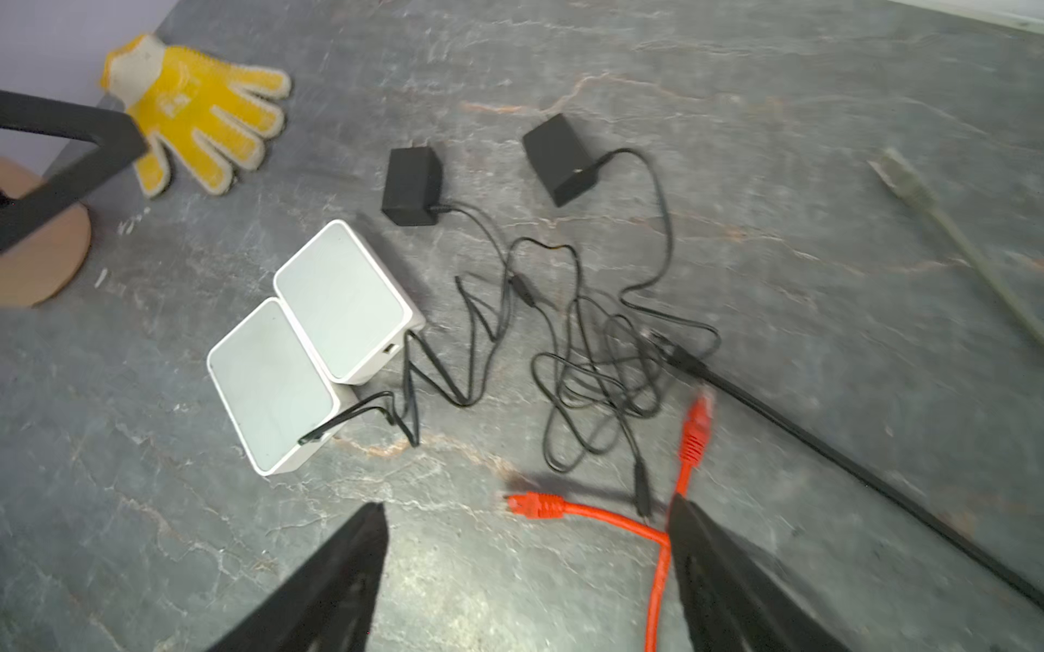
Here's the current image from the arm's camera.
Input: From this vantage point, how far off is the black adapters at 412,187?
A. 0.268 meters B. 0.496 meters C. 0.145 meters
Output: A. 0.268 meters
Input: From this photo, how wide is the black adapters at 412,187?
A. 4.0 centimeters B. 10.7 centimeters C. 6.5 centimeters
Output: A. 4.0 centimeters
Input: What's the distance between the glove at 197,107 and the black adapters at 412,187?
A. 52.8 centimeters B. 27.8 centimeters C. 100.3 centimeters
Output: B. 27.8 centimeters
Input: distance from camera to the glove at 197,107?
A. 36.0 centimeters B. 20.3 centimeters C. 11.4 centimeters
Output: A. 36.0 centimeters
